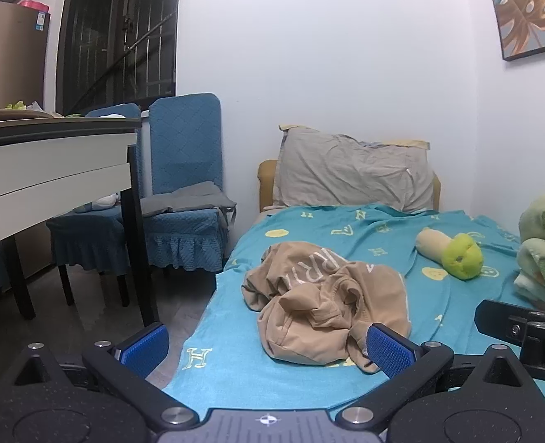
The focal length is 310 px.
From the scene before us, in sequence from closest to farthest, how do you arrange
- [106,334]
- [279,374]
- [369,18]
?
1. [279,374]
2. [106,334]
3. [369,18]

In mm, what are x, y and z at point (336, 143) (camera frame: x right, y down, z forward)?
(273, -335, 1274)

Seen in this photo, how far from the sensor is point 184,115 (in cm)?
142.3

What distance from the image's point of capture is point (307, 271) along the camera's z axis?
501mm

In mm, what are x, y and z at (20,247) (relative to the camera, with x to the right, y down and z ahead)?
(-1457, 109, 1339)

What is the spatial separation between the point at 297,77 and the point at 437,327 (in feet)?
4.19

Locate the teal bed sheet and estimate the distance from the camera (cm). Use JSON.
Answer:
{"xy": [224, 336], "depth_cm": 45.8}

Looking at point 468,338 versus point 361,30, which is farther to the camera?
point 361,30

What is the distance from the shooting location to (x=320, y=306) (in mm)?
430

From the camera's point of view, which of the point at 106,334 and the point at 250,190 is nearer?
the point at 106,334

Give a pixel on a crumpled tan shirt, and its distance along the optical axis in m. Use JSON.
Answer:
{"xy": [327, 299], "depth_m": 0.450}

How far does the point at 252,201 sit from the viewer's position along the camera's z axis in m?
1.53

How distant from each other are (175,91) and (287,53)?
23.39 inches

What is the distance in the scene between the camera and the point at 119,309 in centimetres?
123.2

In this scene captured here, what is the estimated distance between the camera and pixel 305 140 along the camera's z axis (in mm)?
1274

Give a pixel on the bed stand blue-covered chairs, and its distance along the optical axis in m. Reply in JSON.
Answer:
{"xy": [186, 147], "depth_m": 1.455}

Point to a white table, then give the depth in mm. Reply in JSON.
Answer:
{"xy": [18, 171], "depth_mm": 400}

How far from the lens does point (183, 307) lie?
4.201 feet

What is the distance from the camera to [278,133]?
143.5 centimetres

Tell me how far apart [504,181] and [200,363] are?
1432 mm

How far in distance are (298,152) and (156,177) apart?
72.6 centimetres
